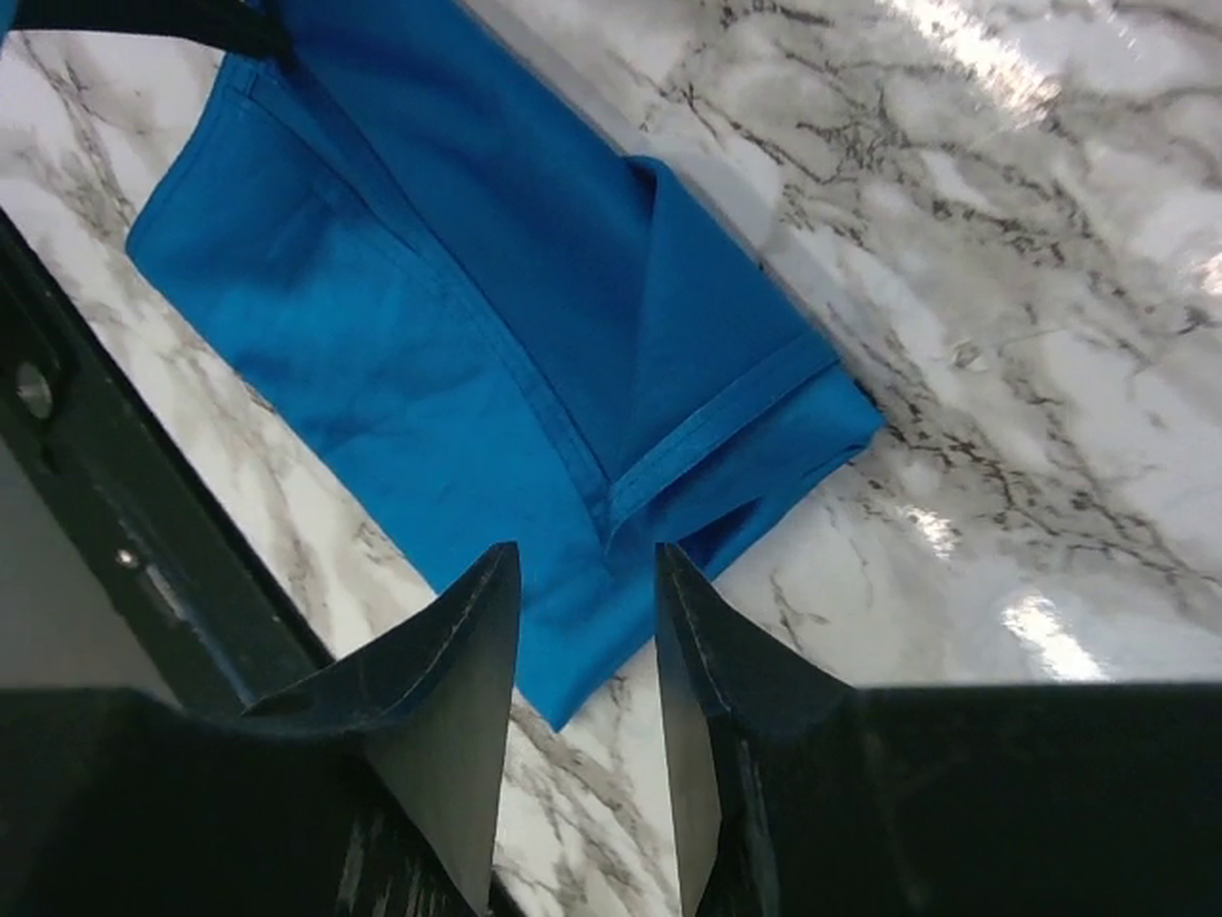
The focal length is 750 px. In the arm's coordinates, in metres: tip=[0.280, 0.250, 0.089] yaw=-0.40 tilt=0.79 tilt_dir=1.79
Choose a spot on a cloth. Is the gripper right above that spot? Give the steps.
Cloth: at (493, 314)
Spot straight below the gripper: (669, 509)
Offset right in the image ≈ -0.073 m
Offset up in the image ≈ 0.043 m
Image right, in the arm's axes = (cos(yaw), sin(yaw)) = (cos(-0.40), sin(-0.40)) = (0.921, -0.389)
Image up, in the arm's axes = (-sin(yaw), cos(yaw)) = (0.389, 0.921)
Move = offset right · image right + offset up · image up = -0.073 · (0.921, -0.389) + 0.043 · (0.389, 0.921) = (-0.051, 0.068) m
Goal = tip + move = (0.280, 0.250) + (-0.051, 0.068) = (0.229, 0.318) m
Distance to move = √((-0.051)² + 0.068²) = 0.085 m
Lined up (within 0.02 m)? 0.085 ≥ 0.02, so no
